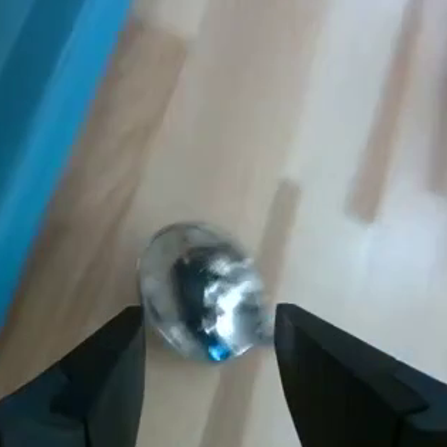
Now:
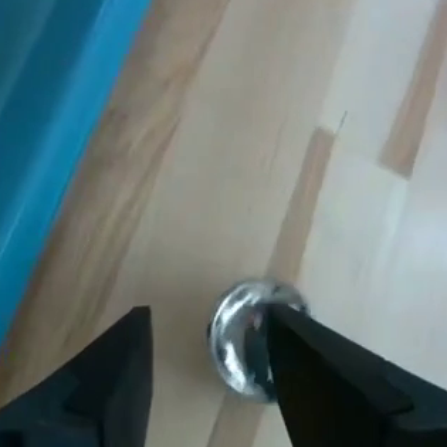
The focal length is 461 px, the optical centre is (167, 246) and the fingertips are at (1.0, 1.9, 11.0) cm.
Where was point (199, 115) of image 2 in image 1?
[162, 172]
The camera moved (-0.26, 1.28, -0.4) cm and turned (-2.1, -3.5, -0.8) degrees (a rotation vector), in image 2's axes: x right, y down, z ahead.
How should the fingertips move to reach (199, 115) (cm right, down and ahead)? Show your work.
In image 1: (162, 172)
Lens distortion: small
Corrected for the turn = (162, 172) rotated by (2.1, 3.5, 0.8) degrees = (191, 155)
Shift in y = 155 - 115 = 40 px
Pixels from centre = 155 - 246 = -91 px
Depth = (focal length · move down - pixels from centre · move ahead) / shift = (461 · 1.28 - (-91) · (-0.4)) / 40 = (590.08 - 36.4) / 40 = 553.68 / 40 = 13.8 cm
Right of the camera = (x - centre x) · depth / focal length = (199 - 167) · 13.8 / 461 = 1.0 cm
Down from the camera = (y - centre y) · depth / focal length = (115 - 246) · 13.8 / 461 = -3.9 cm
Offset = (right, down, depth) - fingertips = (1.0, -3.9, 13.8) - (1.0, 1.9, 11.0) = (0.0, -5.8, 2.8) cm
Is that point where the fingertips would close? no
